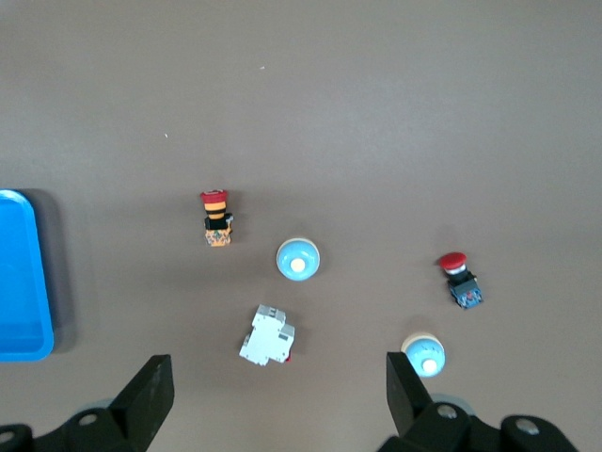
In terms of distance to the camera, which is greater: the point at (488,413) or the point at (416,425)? The point at (488,413)
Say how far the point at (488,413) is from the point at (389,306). 0.251 metres
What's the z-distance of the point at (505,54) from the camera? 0.489 metres
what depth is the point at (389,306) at 0.561 metres
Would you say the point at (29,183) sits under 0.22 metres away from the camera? No
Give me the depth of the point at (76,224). 0.547 metres
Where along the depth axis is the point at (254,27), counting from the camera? 0.491 metres
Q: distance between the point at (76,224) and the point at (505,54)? 0.662 metres
